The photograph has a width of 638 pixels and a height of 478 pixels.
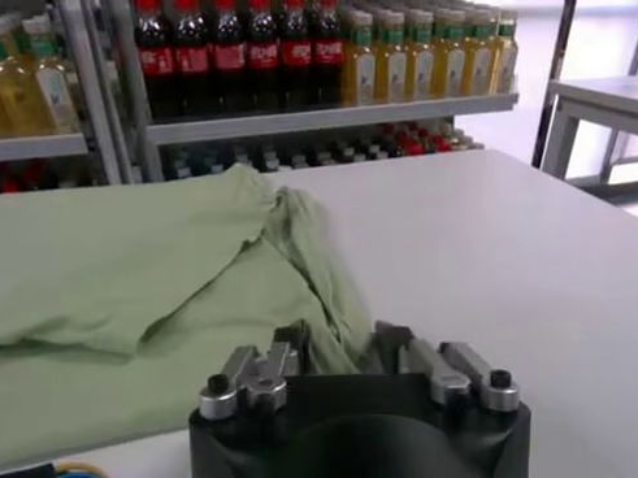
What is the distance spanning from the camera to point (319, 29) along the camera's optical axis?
905 millimetres

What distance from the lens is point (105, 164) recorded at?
78.8cm

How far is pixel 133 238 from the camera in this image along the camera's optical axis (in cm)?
33.0

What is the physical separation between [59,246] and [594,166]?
8.175 ft

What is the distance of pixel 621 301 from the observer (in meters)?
0.251

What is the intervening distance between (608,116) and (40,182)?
47.54 inches

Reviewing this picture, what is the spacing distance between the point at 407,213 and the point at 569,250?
0.407ft

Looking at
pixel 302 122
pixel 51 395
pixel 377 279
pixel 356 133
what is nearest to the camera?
pixel 51 395

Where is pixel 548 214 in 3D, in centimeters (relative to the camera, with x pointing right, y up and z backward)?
(19.1, 2.0, -35.0)

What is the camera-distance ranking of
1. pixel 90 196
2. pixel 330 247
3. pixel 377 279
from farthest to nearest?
pixel 90 196 > pixel 330 247 > pixel 377 279

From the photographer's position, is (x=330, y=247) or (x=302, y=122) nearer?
(x=330, y=247)

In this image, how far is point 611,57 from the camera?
1.793 m

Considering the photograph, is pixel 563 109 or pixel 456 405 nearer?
pixel 456 405

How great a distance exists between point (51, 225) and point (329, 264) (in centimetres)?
23.3

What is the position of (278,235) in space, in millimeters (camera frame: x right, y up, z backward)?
(-30, 2, -328)

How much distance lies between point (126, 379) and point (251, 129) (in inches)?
30.73

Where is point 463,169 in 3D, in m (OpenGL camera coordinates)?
(0.150, 0.072, -0.441)

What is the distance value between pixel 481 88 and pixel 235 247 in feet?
3.099

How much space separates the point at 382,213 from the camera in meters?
0.357

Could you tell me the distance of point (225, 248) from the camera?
312 millimetres

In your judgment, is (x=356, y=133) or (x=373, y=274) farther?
(x=356, y=133)

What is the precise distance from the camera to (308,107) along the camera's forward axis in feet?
3.155

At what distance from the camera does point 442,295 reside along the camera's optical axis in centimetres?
26.1
